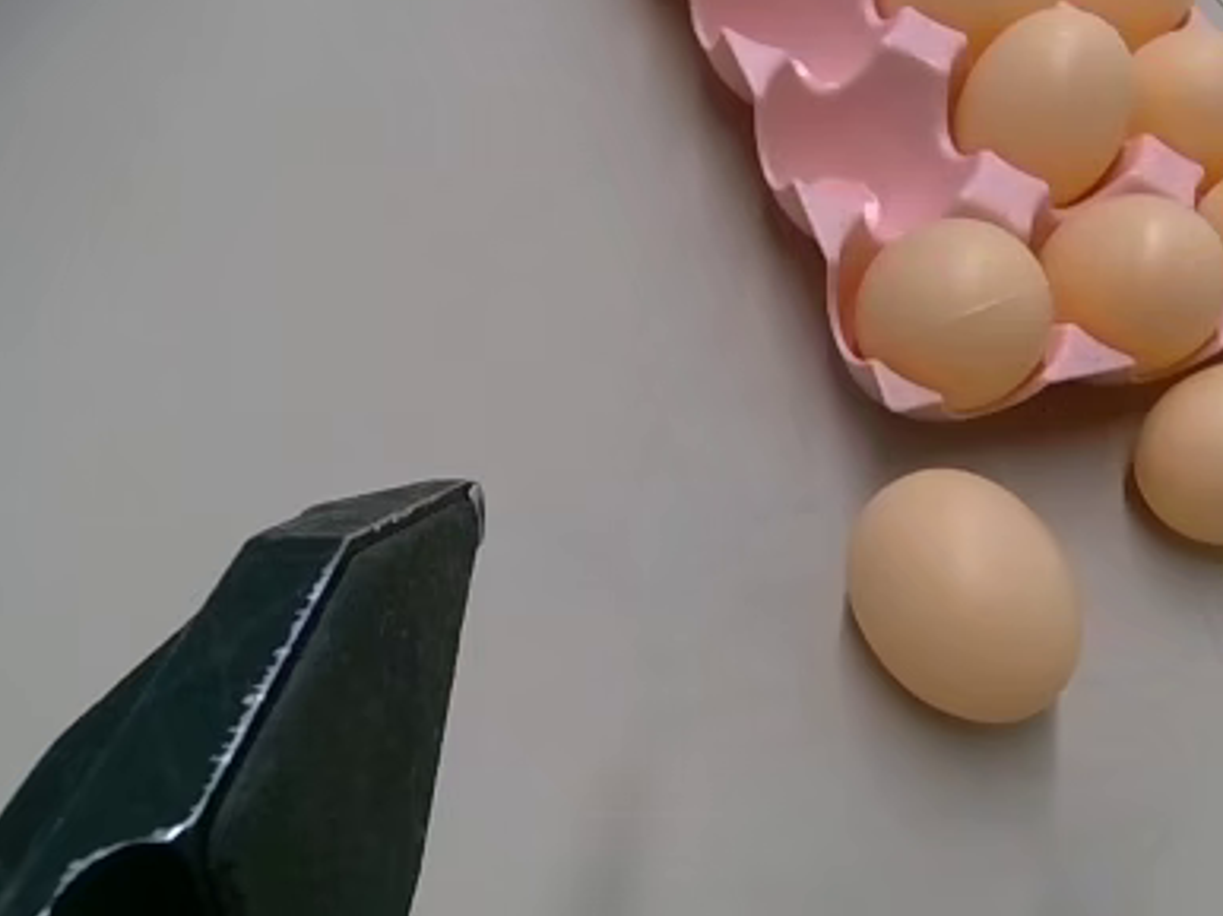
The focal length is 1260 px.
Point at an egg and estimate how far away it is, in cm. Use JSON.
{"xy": [961, 591], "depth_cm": 21.8}
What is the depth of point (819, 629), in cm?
23.8
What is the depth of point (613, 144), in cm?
30.2
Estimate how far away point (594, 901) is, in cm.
19.8
